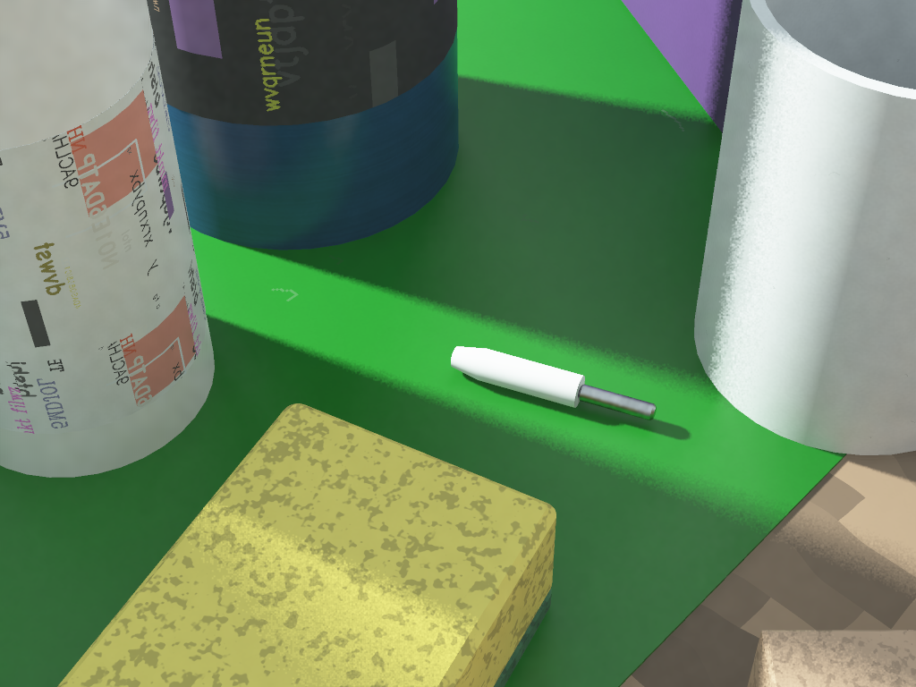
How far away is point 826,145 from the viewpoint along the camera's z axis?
0.273 meters

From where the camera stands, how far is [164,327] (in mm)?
309

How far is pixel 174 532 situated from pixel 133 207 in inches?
2.87

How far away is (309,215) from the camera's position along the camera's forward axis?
1.204ft

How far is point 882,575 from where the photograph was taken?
303mm

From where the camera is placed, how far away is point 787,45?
269 mm

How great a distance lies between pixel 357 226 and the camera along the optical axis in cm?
37.4

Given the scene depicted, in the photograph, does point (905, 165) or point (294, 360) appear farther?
point (294, 360)

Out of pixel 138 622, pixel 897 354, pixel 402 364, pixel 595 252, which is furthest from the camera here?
pixel 595 252

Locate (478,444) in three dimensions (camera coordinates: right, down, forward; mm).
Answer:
(5, 23, 328)

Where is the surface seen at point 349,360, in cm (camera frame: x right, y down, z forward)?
(-2.6, 0.4, 34.7)

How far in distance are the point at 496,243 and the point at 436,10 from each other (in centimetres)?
6.2

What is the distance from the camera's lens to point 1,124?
0.255m

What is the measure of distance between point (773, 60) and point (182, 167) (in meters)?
0.160

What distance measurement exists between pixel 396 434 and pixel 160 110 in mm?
92

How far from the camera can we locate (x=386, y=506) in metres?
0.275

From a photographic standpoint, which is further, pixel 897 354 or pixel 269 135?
pixel 269 135
